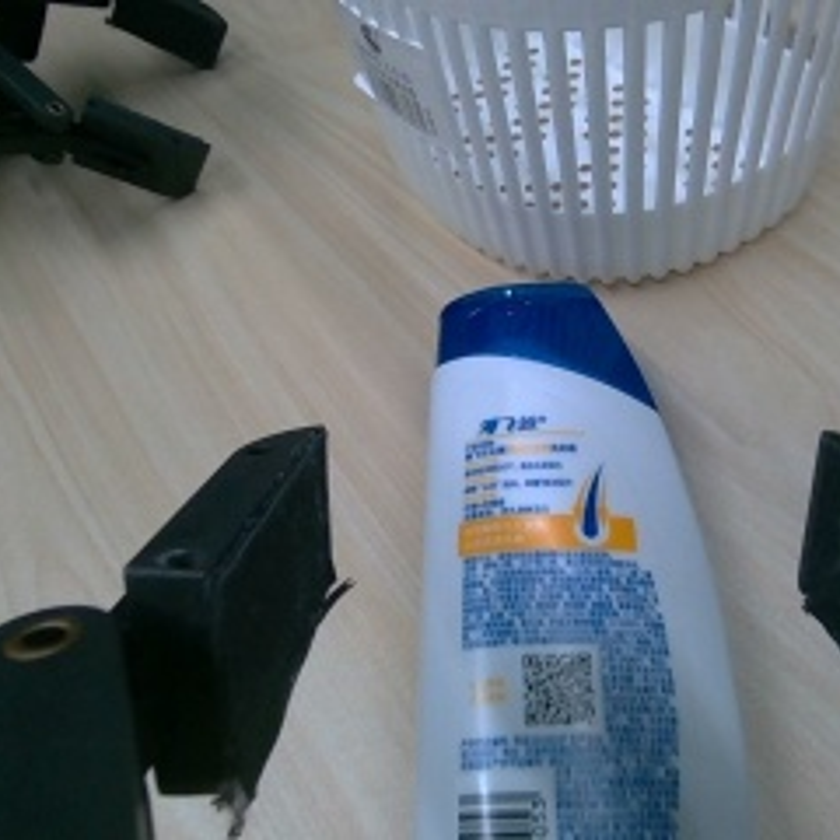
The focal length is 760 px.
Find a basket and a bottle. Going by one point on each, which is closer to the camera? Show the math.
Basket: pixel (610, 120), depth ≈ 18.2 cm
Bottle: pixel (575, 579), depth ≈ 14.4 cm
Depths: 14.4 < 18.2
Closer to the camera: bottle
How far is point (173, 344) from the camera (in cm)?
24.1
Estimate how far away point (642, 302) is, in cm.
22.1
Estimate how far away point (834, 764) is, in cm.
15.1
